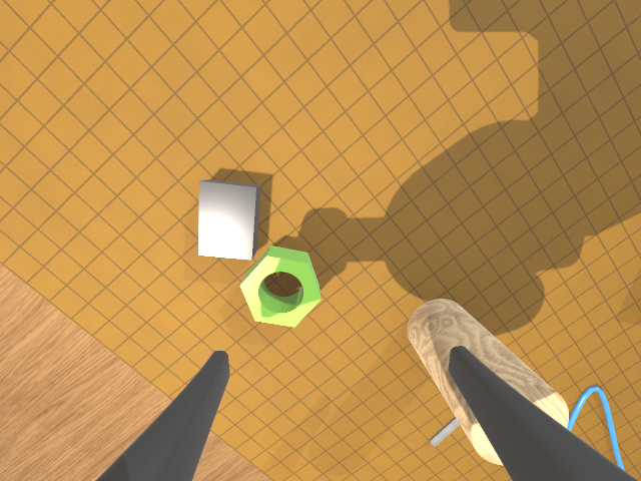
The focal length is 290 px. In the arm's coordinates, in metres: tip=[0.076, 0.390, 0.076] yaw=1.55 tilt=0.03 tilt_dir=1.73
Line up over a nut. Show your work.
Nut: at (272, 303)
Spot straight below the gripper: (329, 301)
Error right in the image ≈ -0.034 m
Error up in the image ≈ 0.005 m
Image right, in the arm's axes = (cos(yaw), sin(yaw)) = (cos(1.55), sin(1.55)) = (0.021, 1.000)
Image up, in the arm's axes = (-sin(yaw), cos(yaw)) = (-1.000, 0.021)
Move = error right × image right + error up × image up = -0.034 × (0.021, 1.000) + 0.005 × (-1.000, 0.021) = (-0.006, -0.034) m
Target = tip + move = (0.076, 0.390) + (-0.006, -0.034) = (0.070, 0.356) m
Distance to move = √((-0.006)² + (-0.034)²) = 0.035 m
Lined up before the move (within 0.02 m)? 0.035 ≥ 0.02, so no
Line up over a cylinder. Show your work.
Cylinder: at (459, 328)
Spot straight below the gripper: (329, 301)
Error right in the image ≈ 0.066 m
Error up in the image ≈ -0.002 m
Image right, in the arm's axes = (cos(yaw), sin(yaw)) = (cos(1.55), sin(1.55)) = (0.021, 1.000)
Image up, in the arm's axes = (-sin(yaw), cos(yaw)) = (-1.000, 0.021)
Move = error right × image right + error up × image up = 0.066 × (0.021, 1.000) + (-0.002) × (-1.000, 0.021) = (0.003, 0.066) m
Target = tip + move = (0.076, 0.390) + (0.003, 0.066) = (0.079, 0.456) m
Distance to move = √(0.003² + 0.066²) = 0.066 m
Lined up before the move (within 0.02 m)? 0.066 ≥ 0.02, so no
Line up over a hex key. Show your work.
Hex key: at (445, 432)
Spot straight below the gripper: (329, 301)
Error right in the image ≈ 0.083 m
Error up in the image ≈ -0.105 m
Image right, in the arm's axes = (cos(yaw), sin(yaw)) = (cos(1.55), sin(1.55)) = (0.021, 1.000)
Image up, in the arm's axes = (-sin(yaw), cos(yaw)) = (-1.000, 0.021)
Move = error right × image right + error up × image up = 0.083 × (0.021, 1.000) + (-0.105) × (-1.000, 0.021) = (0.107, 0.081) m
Target = tip + move = (0.076, 0.390) + (0.107, 0.081) = (0.183, 0.471) m
Distance to move = √(0.107² + 0.081²) = 0.134 m
Lined up before the move (within 0.02 m)? 0.134 ≥ 0.02, so no
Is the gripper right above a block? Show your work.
Block: at (228, 218)
Spot straight below the gripper: (329, 301)
Error right in the image ≈ -0.053 m
Error up in the image ≈ 0.057 m
Image right, in the arm's axes = (cos(yaw), sin(yaw)) = (cos(1.55), sin(1.55)) = (0.021, 1.000)
Image up, in the arm's axes = (-sin(yaw), cos(yaw)) = (-1.000, 0.021)
Move = error right × image right + error up × image up = -0.053 × (0.021, 1.000) + 0.057 × (-1.000, 0.021) = (-0.058, -0.052) m
Target = tip + move = (0.076, 0.390) + (-0.058, -0.052) = (0.018, 0.338) m
Distance to move = √((-0.058)² + (-0.052)²) = 0.078 m
Lined up (within 0.02 m)? 0.078 ≥ 0.02, so no
